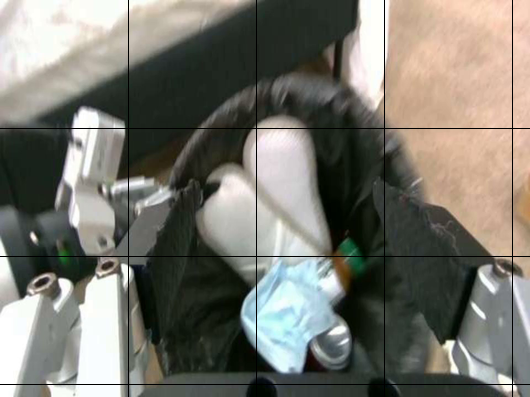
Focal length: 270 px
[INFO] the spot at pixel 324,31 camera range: 65 cm
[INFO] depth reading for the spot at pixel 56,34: 40 cm
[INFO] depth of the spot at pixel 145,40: 46 cm
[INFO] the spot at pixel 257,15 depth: 55 cm
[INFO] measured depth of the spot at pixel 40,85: 43 cm
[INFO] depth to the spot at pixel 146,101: 55 cm
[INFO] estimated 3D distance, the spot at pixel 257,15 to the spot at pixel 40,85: 39 cm
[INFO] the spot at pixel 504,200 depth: 65 cm
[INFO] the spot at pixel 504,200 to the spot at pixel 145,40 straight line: 83 cm
